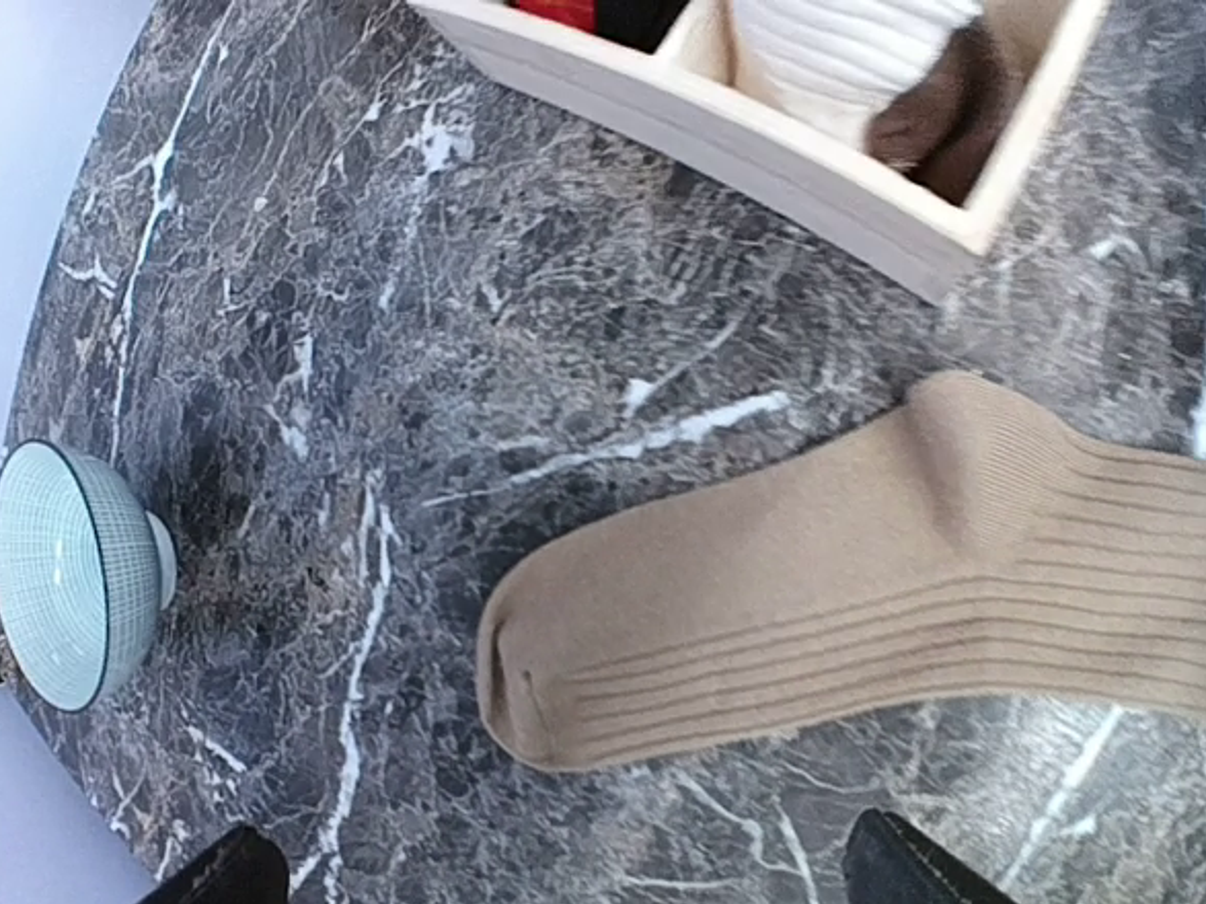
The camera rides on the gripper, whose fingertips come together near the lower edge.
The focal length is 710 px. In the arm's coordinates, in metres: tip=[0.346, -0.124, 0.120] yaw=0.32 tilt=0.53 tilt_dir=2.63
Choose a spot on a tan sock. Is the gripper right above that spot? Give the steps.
Tan sock: at (964, 545)
Spot straight below the gripper: (705, 674)
Gap right in the image ≈ 0.070 m
Gap up in the image ≈ 0.036 m
Image right, in the arm's axes = (cos(yaw), sin(yaw)) = (cos(0.32), sin(0.32)) = (0.949, 0.315)
Image up, in the arm's axes = (-sin(yaw), cos(yaw)) = (-0.315, 0.949)
Move = gap right · image right + gap up · image up = 0.070 · (0.949, 0.315) + 0.036 · (-0.315, 0.949) = (0.055, 0.056) m
Target = tip + move = (0.346, -0.124) + (0.055, 0.056) = (0.401, -0.068) m
Length of the move = √(0.055² + 0.056²) = 0.078 m
Lined up (within 0.02 m)? 0.078 ≥ 0.02, so no
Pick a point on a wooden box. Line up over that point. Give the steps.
Wooden box: at (672, 101)
Spot straight below the gripper: (705, 674)
Gap right in the image ≈ 0.005 m, after correcting for the viewing angle (in raw pixels, the point is left of the landing spot)
Gap up in the image ≈ 0.139 m
Image right, in the arm's axes = (cos(yaw), sin(yaw)) = (cos(0.32), sin(0.32)) = (0.949, 0.315)
Image up, in the arm's axes = (-sin(yaw), cos(yaw)) = (-0.315, 0.949)
Move = gap right · image right + gap up · image up = 0.005 · (0.949, 0.315) + 0.139 · (-0.315, 0.949) = (-0.039, 0.133) m
Target = tip + move = (0.346, -0.124) + (-0.039, 0.133) = (0.307, 0.009) m
Length of the move = √((-0.039)² + 0.133²) = 0.139 m
Lined up before the move (within 0.02 m)? 0.139 ≥ 0.02, so no
